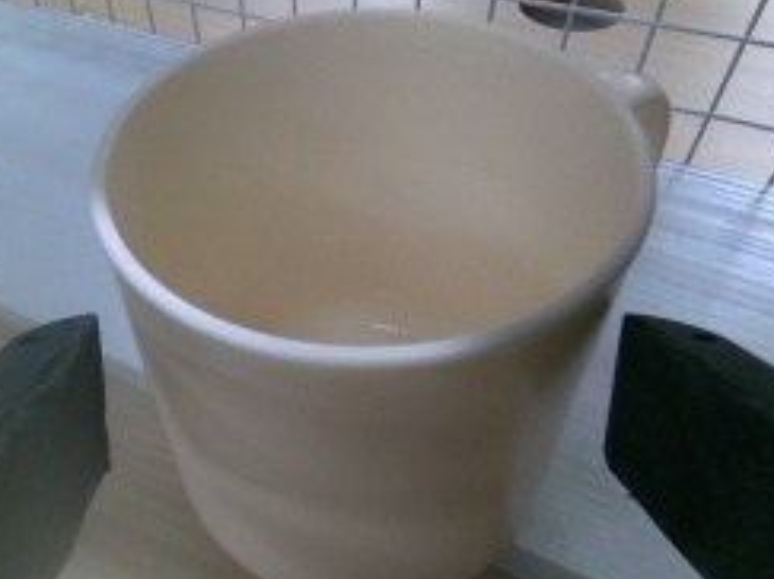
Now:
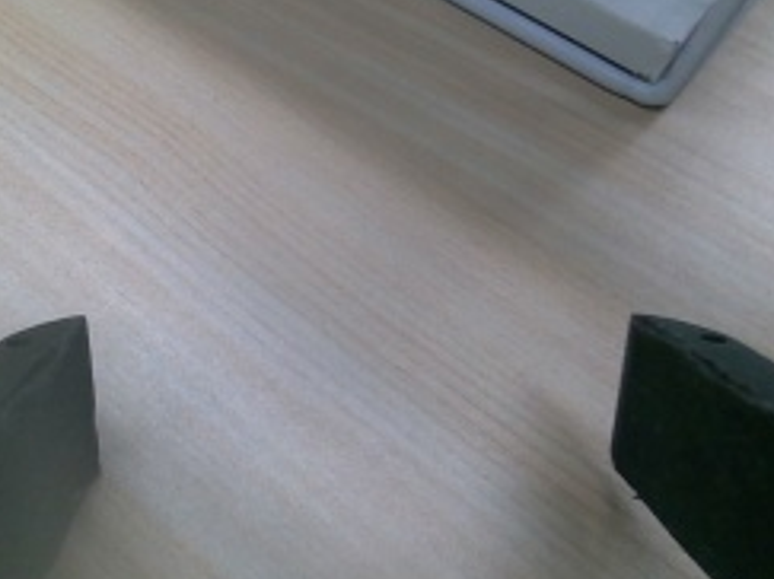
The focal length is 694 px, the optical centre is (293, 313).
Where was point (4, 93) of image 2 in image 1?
out of view
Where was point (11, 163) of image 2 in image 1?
out of view
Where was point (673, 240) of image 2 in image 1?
out of view
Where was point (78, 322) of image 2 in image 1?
on the gripper
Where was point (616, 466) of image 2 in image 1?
on the gripper
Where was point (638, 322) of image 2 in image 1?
on the gripper
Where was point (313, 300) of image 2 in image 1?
out of view
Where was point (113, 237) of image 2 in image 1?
out of view
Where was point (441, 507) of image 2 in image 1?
out of view
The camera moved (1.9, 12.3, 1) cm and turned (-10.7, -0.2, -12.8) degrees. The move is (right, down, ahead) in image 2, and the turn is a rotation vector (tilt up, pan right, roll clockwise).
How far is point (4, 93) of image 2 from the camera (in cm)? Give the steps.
Match in image 1: out of view, so can't triangulate
Estimated depth ≈ 13.7 cm
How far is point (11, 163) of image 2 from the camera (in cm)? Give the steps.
Match in image 1: out of view, so can't triangulate
Estimated depth ≈ 12.9 cm
